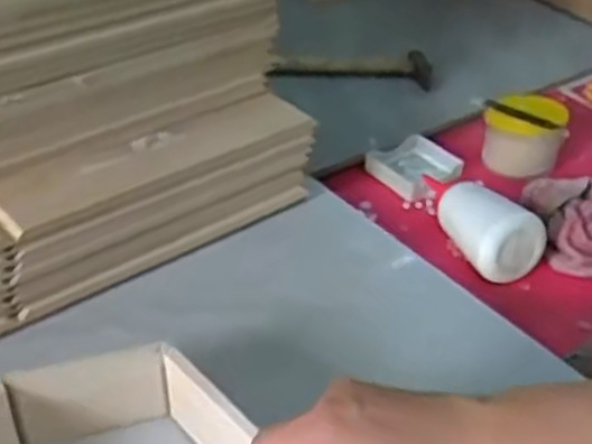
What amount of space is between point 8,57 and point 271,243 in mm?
251

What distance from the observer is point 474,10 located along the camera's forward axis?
3.854ft

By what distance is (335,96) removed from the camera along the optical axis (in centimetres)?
95.0

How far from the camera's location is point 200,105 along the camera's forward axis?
70.4 cm

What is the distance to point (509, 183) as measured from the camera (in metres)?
0.851

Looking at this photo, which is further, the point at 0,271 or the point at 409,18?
the point at 409,18

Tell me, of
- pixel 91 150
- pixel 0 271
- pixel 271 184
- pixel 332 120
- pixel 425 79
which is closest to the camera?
pixel 0 271

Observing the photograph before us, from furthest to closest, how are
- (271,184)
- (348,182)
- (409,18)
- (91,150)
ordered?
(409,18)
(348,182)
(271,184)
(91,150)

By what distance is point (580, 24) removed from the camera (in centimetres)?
116.3

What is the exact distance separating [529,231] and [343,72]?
15.28 inches

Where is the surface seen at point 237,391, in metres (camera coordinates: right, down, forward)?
(-0.043, 0.125, 0.620)

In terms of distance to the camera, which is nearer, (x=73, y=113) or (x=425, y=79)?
(x=73, y=113)

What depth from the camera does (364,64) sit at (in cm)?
100.5

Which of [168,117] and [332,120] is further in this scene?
[332,120]

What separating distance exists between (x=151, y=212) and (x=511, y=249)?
0.296 m

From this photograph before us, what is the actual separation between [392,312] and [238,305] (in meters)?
0.120

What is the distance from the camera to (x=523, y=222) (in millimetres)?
683

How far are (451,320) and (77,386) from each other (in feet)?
0.938

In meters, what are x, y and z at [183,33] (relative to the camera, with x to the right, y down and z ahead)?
(-0.090, -0.151, 0.675)

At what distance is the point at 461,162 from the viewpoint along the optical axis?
2.764 ft

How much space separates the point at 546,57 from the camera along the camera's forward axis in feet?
3.880

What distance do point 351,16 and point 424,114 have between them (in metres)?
0.322

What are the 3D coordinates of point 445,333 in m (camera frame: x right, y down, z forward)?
(0.114, 0.085, 0.638)
